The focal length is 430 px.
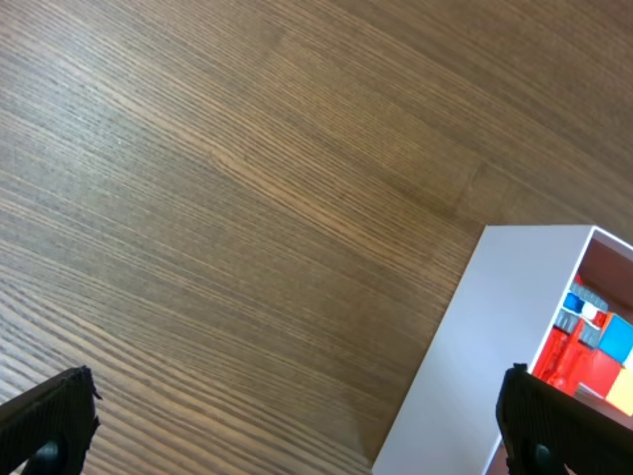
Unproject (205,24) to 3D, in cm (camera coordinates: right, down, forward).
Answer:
(-7.0, -13.4, 26.7)

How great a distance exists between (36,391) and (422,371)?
260mm

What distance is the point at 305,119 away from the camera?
281 millimetres

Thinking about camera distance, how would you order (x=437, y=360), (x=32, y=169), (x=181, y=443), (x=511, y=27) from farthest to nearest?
(x=511, y=27), (x=437, y=360), (x=181, y=443), (x=32, y=169)

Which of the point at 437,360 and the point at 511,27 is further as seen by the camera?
the point at 511,27

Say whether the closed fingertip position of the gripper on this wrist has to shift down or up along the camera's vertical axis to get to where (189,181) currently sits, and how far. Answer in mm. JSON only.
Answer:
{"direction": "up", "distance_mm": 69}

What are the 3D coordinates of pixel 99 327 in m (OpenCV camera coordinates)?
(-0.132, 0.055, 0.255)

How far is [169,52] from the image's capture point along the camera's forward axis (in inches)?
10.31

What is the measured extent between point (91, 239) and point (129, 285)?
0.04m

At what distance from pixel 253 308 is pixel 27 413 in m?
0.21

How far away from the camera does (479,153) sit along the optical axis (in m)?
0.31

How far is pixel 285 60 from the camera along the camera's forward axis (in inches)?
10.95

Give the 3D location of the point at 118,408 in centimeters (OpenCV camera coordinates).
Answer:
(-12.3, 10.6, 25.8)

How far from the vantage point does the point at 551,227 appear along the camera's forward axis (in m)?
0.25

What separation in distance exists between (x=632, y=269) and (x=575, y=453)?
0.745ft

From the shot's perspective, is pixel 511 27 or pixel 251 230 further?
pixel 511 27

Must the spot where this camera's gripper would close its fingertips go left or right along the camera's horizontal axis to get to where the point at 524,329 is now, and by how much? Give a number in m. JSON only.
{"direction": "right", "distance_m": 0.116}

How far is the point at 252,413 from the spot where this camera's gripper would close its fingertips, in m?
0.20

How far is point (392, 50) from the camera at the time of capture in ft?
0.97

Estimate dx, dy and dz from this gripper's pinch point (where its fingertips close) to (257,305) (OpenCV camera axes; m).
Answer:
(-0.033, 0.010, 0.181)

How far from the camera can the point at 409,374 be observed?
0.30 metres

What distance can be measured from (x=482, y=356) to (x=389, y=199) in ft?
0.37

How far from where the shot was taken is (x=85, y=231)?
9.92 inches

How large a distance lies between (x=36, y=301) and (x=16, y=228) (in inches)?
1.75

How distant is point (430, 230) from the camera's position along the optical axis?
0.30m

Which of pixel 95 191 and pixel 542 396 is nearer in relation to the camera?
pixel 542 396

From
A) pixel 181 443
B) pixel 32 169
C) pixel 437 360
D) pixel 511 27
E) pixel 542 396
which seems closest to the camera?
pixel 542 396
